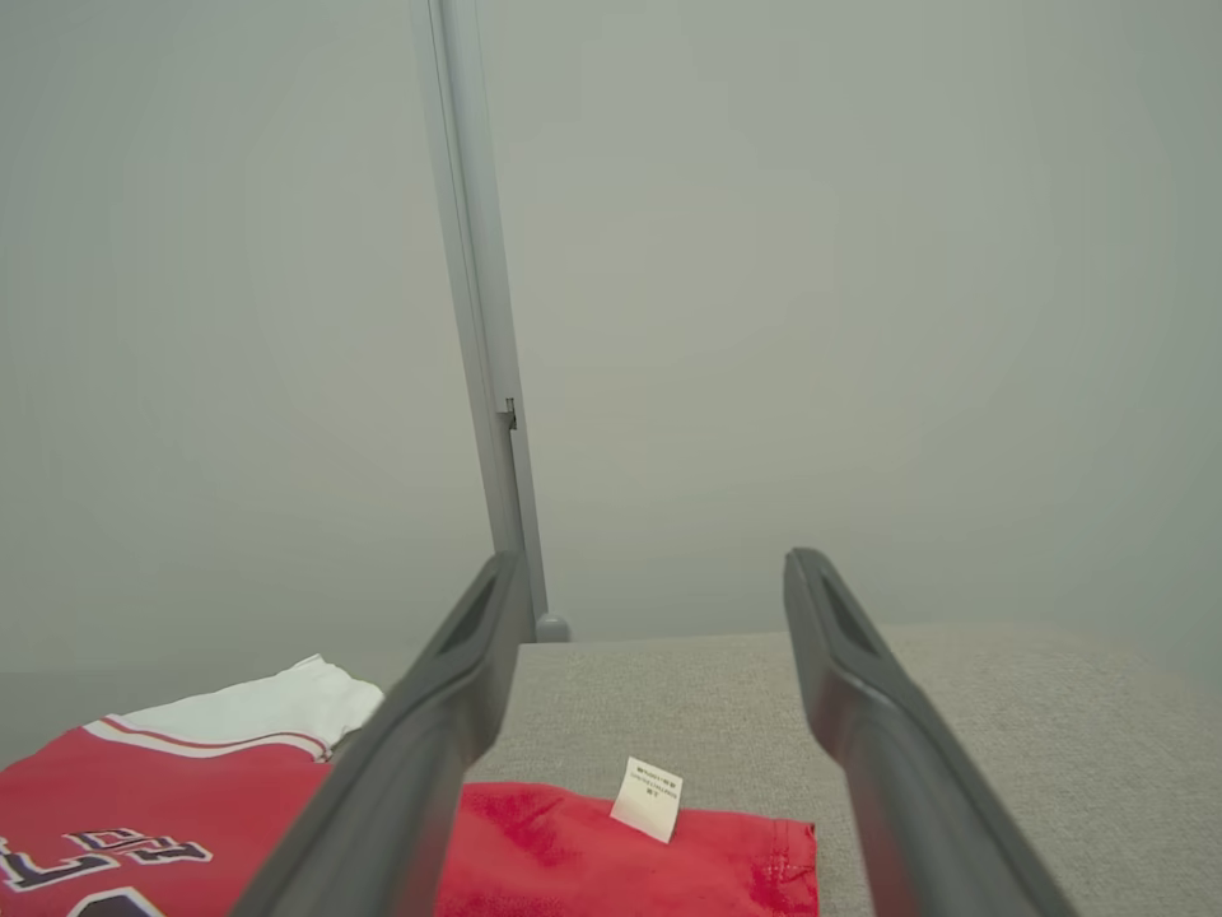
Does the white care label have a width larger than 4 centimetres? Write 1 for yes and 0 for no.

0

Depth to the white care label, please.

25.9 centimetres

